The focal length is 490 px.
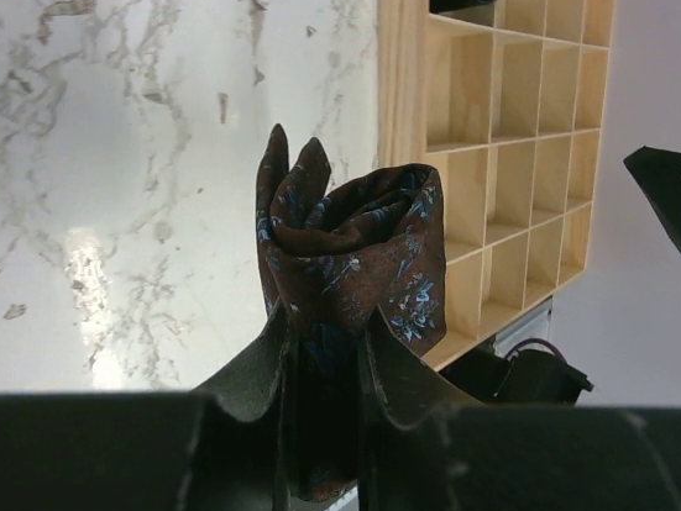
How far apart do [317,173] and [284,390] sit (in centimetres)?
9.4

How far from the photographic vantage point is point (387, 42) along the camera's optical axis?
409mm

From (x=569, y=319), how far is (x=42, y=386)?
0.768 m

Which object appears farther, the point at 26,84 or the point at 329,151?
the point at 329,151

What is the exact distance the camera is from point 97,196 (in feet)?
0.918

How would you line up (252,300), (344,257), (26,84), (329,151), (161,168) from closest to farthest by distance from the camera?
(344,257) → (26,84) → (161,168) → (252,300) → (329,151)

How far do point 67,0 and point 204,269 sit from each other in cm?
17.8

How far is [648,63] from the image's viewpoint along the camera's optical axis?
650 mm

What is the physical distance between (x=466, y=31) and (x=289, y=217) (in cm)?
39.8

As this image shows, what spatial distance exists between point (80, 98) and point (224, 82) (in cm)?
9.3

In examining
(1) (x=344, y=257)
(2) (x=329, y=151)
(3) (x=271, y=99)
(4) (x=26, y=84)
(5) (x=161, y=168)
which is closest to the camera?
(1) (x=344, y=257)

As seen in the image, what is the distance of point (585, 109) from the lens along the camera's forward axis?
69.6 centimetres

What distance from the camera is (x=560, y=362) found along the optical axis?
1.677 ft

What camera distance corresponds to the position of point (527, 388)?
507 millimetres

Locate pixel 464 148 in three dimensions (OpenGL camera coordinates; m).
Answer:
(0.117, 0.101, -0.456)

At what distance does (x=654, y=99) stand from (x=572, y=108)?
5.43 inches

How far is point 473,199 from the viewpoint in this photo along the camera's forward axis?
51.0 cm

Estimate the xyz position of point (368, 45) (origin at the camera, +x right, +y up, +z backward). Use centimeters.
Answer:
(2.4, 18.0, -40.9)

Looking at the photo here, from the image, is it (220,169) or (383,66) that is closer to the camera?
(220,169)

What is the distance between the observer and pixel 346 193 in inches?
6.05

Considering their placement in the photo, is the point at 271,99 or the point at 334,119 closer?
the point at 271,99

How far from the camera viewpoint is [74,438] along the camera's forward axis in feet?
0.106

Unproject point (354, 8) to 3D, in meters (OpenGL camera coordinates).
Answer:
(0.011, 0.202, -0.389)
